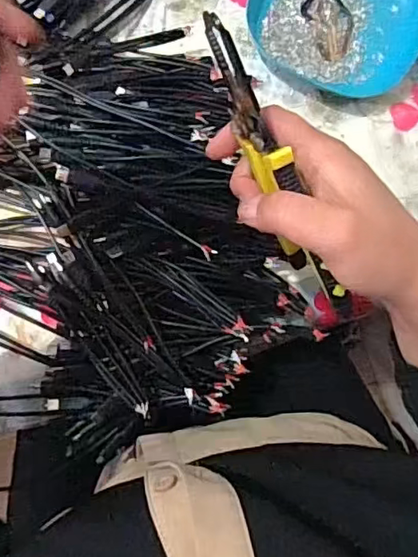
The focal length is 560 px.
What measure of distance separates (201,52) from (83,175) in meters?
0.16

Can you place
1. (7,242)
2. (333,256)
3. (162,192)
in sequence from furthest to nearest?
(7,242) → (162,192) → (333,256)

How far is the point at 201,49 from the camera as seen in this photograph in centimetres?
43.0

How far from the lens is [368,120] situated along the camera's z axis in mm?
440

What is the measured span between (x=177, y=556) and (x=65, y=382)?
168 millimetres

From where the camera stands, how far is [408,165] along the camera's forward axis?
17.28 inches

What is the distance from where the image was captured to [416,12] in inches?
16.65

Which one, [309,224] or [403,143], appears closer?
[309,224]

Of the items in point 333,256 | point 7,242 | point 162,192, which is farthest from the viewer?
point 7,242

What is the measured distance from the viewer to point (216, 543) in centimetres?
25.7

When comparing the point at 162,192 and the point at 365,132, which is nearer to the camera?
the point at 162,192

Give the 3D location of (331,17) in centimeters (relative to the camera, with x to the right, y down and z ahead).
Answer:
(10.0, -21.6, 43.5)

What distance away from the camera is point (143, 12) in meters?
0.43

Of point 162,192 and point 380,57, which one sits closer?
point 162,192

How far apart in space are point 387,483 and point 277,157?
17.2 cm

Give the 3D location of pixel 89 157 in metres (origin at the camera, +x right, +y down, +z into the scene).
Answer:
(-0.078, -0.081, 0.353)

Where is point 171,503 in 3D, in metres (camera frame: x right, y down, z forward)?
(-0.019, 0.103, 0.279)

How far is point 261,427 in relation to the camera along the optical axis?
1.337 ft

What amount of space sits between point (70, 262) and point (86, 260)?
0.041ft

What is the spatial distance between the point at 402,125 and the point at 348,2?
0.373ft

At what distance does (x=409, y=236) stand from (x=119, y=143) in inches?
7.61

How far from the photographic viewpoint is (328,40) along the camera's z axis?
1.430 feet

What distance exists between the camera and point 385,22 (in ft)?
1.44
